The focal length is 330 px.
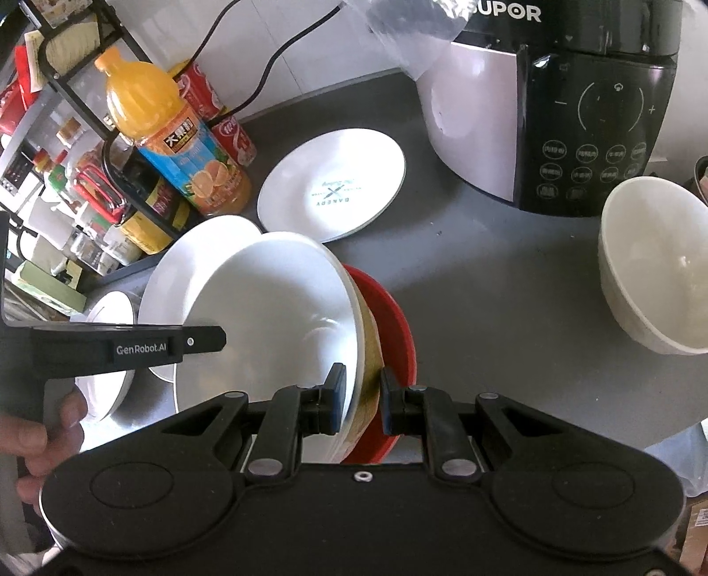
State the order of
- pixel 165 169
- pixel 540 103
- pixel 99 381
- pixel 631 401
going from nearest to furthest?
pixel 540 103, pixel 631 401, pixel 165 169, pixel 99 381

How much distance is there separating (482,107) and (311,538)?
0.871 feet

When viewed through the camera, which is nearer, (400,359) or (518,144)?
(400,359)

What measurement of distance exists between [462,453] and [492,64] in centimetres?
22.3

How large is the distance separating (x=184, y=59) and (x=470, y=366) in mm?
556

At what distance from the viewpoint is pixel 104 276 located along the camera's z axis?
47.1cm

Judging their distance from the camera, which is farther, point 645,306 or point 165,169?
point 165,169

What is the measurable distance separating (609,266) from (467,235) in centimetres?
15.5

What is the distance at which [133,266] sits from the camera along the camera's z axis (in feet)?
1.470

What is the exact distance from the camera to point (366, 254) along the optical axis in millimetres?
343

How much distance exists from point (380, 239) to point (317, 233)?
0.072 metres

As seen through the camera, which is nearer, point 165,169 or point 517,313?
point 517,313

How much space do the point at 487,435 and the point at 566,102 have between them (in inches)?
8.09

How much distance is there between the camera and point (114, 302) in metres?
0.418

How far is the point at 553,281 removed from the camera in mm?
270

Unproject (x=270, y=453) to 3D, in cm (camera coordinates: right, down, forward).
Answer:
(-1.9, 3.3, 6.0)

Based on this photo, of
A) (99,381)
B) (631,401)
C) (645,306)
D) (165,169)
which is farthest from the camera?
(99,381)

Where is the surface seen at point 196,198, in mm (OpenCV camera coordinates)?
(-222, -128, 382)

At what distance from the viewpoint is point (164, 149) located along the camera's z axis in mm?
303

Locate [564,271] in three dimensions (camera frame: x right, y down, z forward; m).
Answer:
(0.190, -0.022, 0.270)

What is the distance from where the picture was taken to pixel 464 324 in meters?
0.281

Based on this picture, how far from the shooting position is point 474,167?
281 mm

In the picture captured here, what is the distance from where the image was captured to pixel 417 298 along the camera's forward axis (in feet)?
1.001
